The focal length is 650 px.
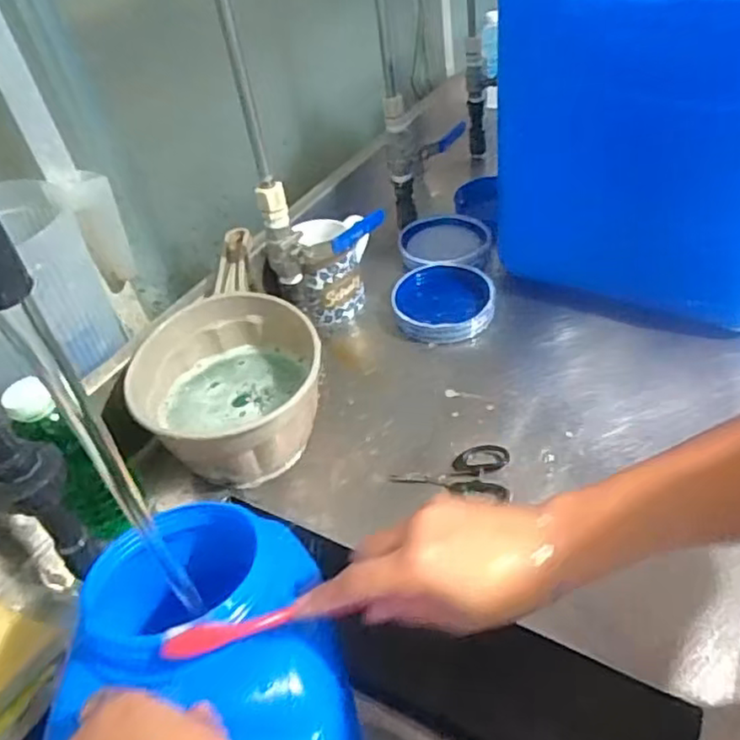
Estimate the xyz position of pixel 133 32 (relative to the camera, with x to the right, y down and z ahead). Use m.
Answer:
(-0.313, -0.453, 0.862)

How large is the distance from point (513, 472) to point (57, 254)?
44.0cm

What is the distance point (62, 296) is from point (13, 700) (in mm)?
307

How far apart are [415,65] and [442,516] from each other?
38.24 inches

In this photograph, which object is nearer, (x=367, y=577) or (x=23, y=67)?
(x=367, y=577)

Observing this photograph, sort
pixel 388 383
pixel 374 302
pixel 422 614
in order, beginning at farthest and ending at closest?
pixel 374 302, pixel 388 383, pixel 422 614

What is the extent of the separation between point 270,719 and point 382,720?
462mm

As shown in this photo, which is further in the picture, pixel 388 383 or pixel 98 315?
pixel 388 383

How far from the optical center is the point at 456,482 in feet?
1.97

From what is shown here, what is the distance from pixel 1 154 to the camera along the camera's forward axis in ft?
2.01

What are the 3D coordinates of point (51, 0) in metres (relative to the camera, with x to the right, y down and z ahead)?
(-0.298, -0.351, 0.616)

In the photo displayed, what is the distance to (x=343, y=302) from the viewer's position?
77.2cm

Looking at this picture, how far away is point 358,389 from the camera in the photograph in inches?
27.91

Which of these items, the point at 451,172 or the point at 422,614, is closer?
the point at 422,614

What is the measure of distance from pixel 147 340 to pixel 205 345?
0.224ft

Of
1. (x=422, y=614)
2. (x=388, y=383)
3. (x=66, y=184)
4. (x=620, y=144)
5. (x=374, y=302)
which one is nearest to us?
(x=422, y=614)

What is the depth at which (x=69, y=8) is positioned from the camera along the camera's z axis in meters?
0.83

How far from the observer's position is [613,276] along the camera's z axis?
66.8 cm

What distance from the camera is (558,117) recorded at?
0.56 metres

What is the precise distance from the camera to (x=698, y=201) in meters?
0.58

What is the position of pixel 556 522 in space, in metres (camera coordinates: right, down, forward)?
(0.108, 0.085, 0.370)

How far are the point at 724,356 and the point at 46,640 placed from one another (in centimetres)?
67.2

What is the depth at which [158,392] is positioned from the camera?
0.66 meters
